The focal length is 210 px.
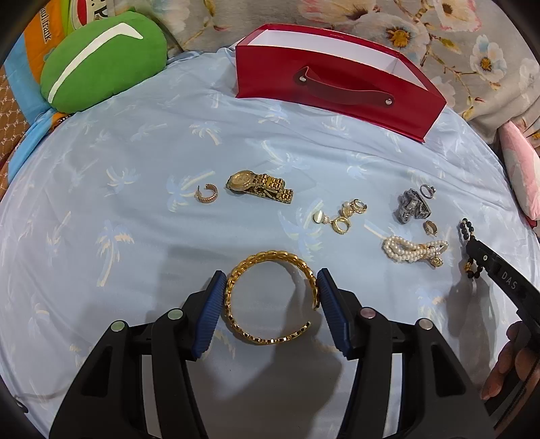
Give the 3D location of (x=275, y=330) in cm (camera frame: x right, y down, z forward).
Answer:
(0.3, 6.7, 11.2)

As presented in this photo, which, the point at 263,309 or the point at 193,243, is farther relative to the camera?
the point at 193,243

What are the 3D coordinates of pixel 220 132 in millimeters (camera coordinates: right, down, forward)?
(-57, -99, 218)

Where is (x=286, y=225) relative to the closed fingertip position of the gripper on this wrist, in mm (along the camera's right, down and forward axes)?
(12, -30, 25)

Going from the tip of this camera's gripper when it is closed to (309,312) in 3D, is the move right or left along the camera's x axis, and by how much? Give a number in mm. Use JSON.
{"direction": "right", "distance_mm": 25}

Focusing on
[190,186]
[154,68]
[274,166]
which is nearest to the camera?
[190,186]

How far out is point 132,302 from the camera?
0.357 feet

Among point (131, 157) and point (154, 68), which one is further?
point (154, 68)

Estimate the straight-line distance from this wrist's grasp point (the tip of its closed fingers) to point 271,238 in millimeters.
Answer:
27

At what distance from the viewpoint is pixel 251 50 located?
20.7 centimetres

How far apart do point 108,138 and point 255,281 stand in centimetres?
27.7

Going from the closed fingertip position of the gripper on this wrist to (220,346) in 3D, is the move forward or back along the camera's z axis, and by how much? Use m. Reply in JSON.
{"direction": "back", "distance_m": 0.027}

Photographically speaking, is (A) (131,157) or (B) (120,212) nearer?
(B) (120,212)

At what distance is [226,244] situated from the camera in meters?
0.14

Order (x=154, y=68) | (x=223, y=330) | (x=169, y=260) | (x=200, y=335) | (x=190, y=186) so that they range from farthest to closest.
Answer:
(x=154, y=68) > (x=190, y=186) > (x=169, y=260) > (x=223, y=330) > (x=200, y=335)

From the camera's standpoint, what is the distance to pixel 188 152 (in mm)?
195

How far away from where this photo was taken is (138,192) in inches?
6.34

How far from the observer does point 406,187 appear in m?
0.20

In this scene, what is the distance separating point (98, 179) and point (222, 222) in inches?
6.24

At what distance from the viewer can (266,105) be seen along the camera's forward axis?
25.5 cm

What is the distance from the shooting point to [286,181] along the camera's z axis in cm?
18.2

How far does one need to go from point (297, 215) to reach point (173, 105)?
258 millimetres

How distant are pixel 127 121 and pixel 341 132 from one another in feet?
1.02

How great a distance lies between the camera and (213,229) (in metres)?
0.15

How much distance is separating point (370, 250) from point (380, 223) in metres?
0.03

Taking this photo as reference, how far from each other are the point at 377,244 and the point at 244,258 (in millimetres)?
106

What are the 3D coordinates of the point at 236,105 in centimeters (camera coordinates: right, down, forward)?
(-4.5, -15.5, 25.3)
